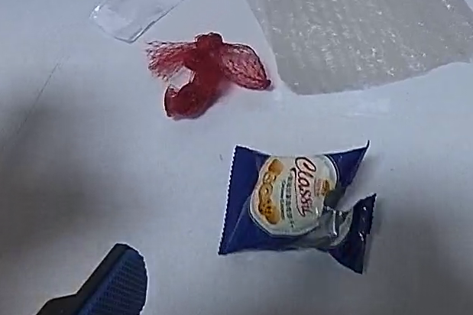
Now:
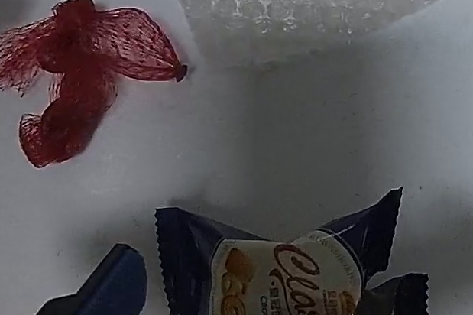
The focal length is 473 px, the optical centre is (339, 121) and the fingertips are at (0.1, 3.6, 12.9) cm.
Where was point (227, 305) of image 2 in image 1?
[263, 188]
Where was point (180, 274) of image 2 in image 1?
[239, 188]
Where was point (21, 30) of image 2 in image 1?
[172, 44]
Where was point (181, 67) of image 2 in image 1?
[268, 82]
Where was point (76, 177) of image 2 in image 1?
[192, 129]
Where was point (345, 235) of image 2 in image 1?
[333, 158]
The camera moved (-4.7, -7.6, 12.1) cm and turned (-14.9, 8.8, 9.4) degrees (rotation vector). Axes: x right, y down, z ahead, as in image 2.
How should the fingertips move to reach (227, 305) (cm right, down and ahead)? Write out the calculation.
Same point in image 1: (263, 188)
Lens distortion: significant, but it mostly cancels in the depth
Corrected for the turn = (263, 188) rotated by (14.9, -8.8, -9.4) degrees = (189, 83)
Parallax in y = 83 - 305 = -222 px
Pixels from centre = 83 - 121 = -38 px
Depth = (focal length × move down - pixels from centre × move ahead) / parallax = (473 × (-7.6) - (-38) × 12.1) / (-222) = (-3594.8 - (-459.8)) / (-222) = -3135 / (-222) = 14.1 cm
Right of the camera ≈ -3.6 cm
Down from the camera ≈ 5.9 cm
Offset = (right, down, depth) - fingertips = (-3.6, 5.9, 14.1) - (0.1, 3.6, 12.9) = (-3.7, 2.3, 1.2) cm
Between the fingers? no
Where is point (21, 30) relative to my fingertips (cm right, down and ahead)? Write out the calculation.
Same point in image 1: (172, 44)
Lens distortion: too large to triangulate
Depth ≈ 17.8 cm
Right of the camera ≈ -14.6 cm
Down from the camera ≈ -4.1 cm
Offset = (right, down, depth) - fingertips = (-14.6, -4.1, 17.8) - (0.1, 3.6, 12.9) = (-14.7, -7.7, 4.9) cm
Between the fingers? no
